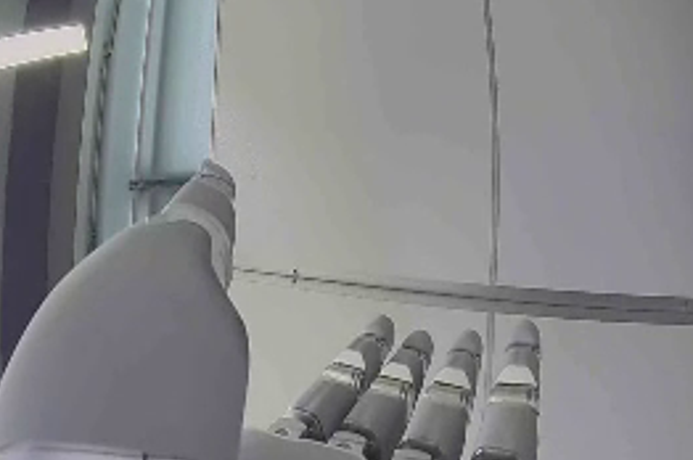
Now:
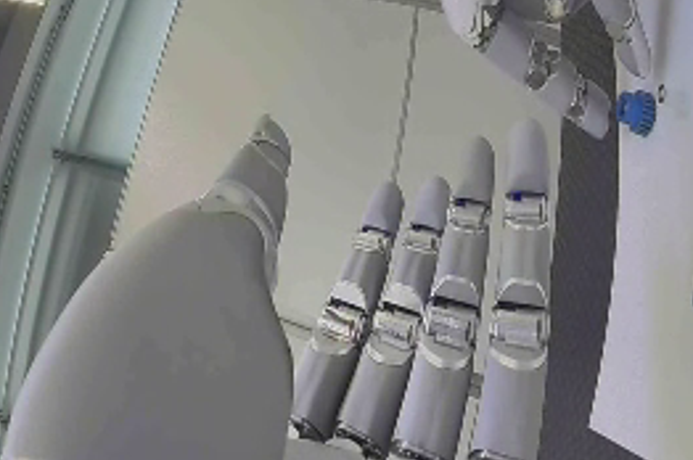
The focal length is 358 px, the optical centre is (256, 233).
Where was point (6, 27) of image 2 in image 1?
[58, 84]
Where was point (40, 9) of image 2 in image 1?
[85, 54]
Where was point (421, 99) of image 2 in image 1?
[502, 7]
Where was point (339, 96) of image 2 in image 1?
[415, 32]
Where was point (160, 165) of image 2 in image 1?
[242, 164]
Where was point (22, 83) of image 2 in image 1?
[85, 130]
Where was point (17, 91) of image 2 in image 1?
[82, 140]
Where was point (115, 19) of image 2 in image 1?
[159, 36]
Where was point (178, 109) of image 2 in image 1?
[248, 102]
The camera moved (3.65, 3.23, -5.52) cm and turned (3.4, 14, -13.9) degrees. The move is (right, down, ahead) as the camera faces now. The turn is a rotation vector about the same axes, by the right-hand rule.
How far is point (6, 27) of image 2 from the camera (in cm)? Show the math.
Same point in image 1: (58, 84)
Lens distortion: too large to triangulate
Depth by eye: about 140.3 cm
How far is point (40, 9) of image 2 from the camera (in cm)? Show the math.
Same point in image 1: (85, 54)
Lens distortion: too large to triangulate
Depth by eye: about 133.2 cm
